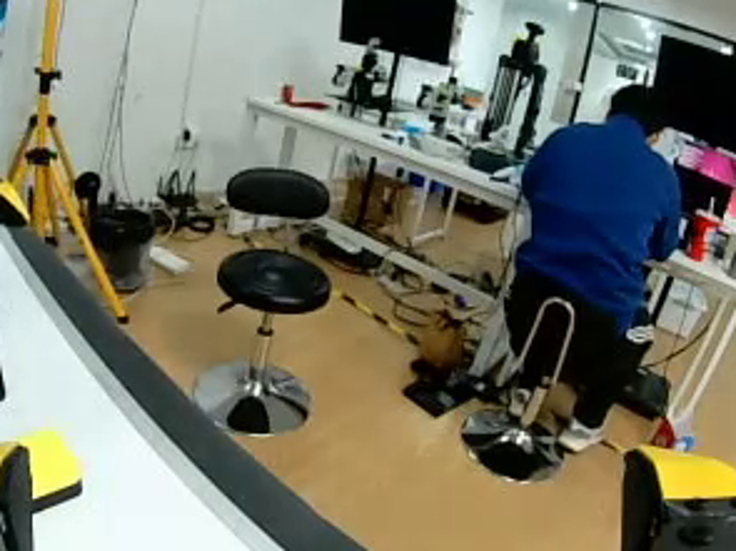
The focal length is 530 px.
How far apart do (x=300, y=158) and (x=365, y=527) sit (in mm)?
2872

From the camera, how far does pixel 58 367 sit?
1.370 ft

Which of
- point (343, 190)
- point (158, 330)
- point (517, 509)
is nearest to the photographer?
point (517, 509)

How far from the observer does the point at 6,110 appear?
6.386 ft

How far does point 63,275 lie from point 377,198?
291.3cm

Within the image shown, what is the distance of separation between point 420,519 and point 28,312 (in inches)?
47.04

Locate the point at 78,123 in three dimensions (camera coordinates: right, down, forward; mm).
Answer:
(-1483, -764, 2327)

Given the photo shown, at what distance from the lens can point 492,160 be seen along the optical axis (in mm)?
1927

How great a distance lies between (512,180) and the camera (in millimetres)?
1846

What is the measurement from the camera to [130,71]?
2.443m

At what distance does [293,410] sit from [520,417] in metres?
0.764

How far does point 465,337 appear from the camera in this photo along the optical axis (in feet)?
6.463

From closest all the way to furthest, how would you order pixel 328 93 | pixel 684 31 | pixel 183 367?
pixel 183 367 → pixel 328 93 → pixel 684 31

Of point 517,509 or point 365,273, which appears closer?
point 517,509

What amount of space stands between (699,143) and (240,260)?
180.1 cm

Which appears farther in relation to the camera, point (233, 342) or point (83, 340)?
point (233, 342)

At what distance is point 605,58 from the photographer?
4831 millimetres

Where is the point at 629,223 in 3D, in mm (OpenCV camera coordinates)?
(689, -124, 1255)

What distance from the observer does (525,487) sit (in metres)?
1.529

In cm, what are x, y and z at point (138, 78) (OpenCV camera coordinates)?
(-123.4, -105.3, 250.3)

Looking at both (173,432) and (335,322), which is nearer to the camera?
(173,432)

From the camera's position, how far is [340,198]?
3800 millimetres

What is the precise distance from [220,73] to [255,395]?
7.021 feet
